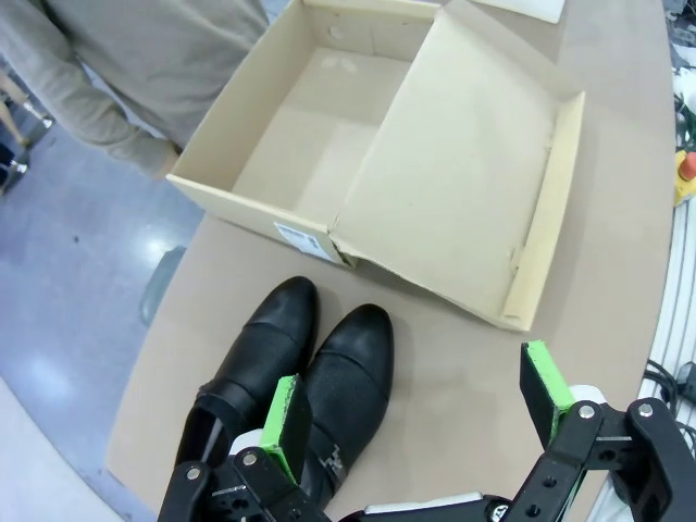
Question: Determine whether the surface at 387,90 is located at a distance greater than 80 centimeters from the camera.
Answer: No.

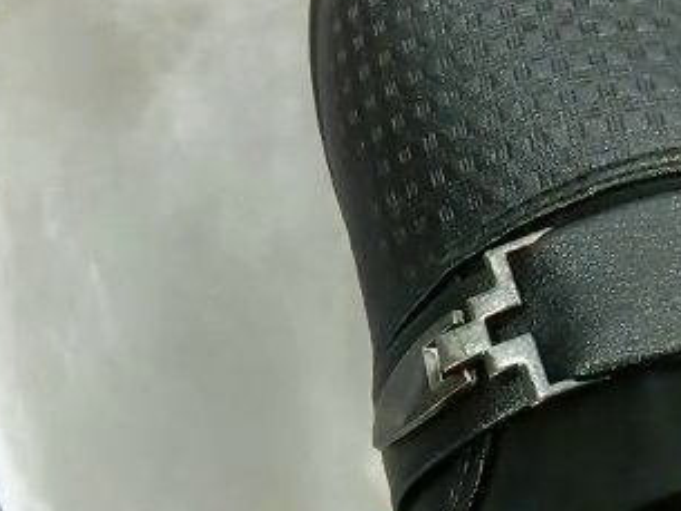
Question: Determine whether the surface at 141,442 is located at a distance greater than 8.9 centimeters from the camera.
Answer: Yes.

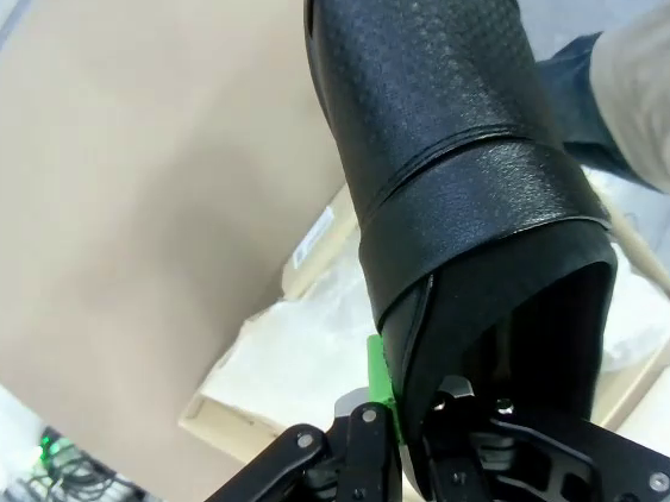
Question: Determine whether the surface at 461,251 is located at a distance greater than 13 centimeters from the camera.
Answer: No.

